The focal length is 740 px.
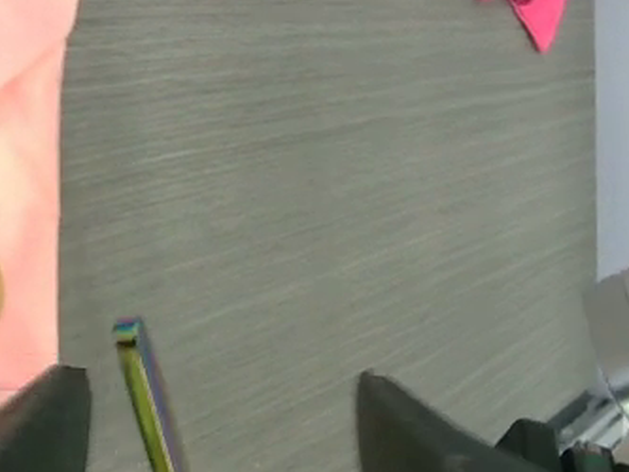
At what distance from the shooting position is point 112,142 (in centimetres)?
32.7

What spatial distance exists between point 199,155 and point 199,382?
114 millimetres

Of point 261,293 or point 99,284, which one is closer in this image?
point 99,284

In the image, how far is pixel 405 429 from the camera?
108mm

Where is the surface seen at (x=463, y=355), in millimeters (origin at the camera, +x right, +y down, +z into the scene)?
(112, 91, 568)

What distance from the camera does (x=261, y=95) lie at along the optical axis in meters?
0.396

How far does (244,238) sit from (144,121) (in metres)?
0.085

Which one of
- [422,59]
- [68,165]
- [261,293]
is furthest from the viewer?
[422,59]

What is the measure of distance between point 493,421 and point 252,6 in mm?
392

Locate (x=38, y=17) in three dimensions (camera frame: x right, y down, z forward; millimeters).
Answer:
(-105, -83, 280)

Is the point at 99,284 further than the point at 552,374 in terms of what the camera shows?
No

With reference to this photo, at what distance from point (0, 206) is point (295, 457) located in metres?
0.234

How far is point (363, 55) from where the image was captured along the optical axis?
1.508 ft

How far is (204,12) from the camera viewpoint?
36.5 centimetres

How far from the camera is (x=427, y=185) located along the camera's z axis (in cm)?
51.8

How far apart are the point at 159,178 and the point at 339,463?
0.729 feet

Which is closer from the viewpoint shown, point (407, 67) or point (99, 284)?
point (99, 284)

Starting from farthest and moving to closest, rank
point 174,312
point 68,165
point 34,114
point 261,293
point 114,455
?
point 261,293, point 174,312, point 114,455, point 68,165, point 34,114

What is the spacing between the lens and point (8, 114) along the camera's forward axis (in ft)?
0.908

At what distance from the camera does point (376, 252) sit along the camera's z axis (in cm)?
47.9

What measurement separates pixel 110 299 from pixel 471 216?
316mm

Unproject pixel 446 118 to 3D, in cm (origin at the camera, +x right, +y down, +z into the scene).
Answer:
(9.0, -8.1, 53.2)

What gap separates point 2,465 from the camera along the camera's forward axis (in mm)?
89
